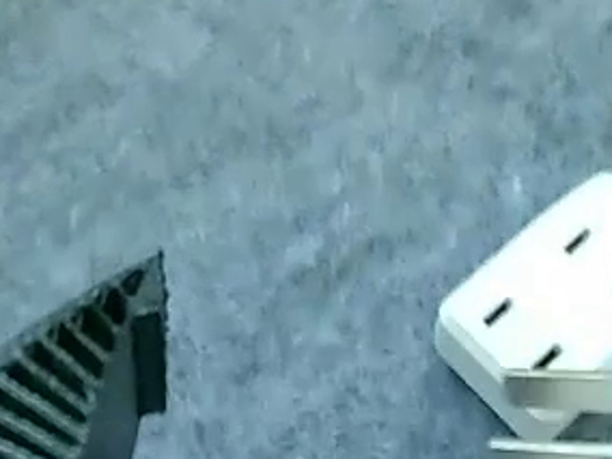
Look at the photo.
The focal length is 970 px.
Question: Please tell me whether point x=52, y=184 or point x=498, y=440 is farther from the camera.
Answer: point x=52, y=184

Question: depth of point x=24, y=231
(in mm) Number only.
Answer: 217

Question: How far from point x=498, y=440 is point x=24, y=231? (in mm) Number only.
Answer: 109

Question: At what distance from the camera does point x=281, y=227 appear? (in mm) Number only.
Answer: 206

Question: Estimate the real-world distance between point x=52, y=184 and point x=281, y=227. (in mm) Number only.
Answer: 55

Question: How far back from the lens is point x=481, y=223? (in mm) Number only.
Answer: 199

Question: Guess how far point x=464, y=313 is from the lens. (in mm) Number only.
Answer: 193

